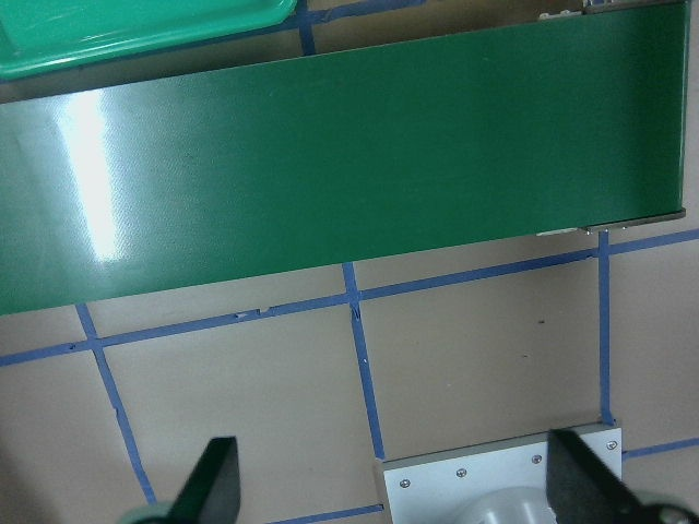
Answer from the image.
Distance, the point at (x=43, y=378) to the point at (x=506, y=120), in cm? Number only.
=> 47.1
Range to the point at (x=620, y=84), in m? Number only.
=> 0.354
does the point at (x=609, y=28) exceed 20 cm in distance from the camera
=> yes
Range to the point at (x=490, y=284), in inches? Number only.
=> 18.7
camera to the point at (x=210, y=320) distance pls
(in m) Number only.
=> 0.471
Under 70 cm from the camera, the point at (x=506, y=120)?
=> yes
